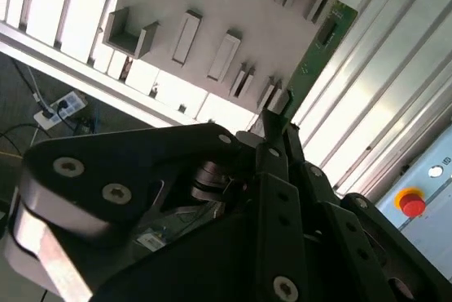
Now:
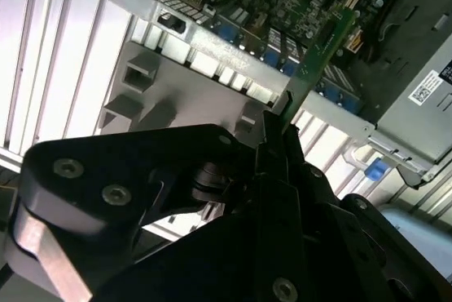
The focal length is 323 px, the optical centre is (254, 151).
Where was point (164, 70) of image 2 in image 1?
out of view
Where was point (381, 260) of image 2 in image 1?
on the gripper
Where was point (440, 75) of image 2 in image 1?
out of view
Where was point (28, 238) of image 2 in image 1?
on the gripper
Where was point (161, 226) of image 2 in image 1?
hidden
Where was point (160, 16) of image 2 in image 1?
out of view
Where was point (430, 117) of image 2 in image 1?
out of view
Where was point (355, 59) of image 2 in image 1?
out of view
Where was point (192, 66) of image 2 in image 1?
out of view
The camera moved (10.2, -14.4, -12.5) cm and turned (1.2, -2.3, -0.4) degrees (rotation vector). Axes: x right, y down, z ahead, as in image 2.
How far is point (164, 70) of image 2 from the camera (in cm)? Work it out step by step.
Match in image 1: out of view, so can't triangulate
Estimated depth ~ 41.1 cm
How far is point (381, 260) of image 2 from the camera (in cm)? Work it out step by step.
Match in image 1: it moves with the camera, so can't triangulate
Estimated depth ~ 10.3 cm
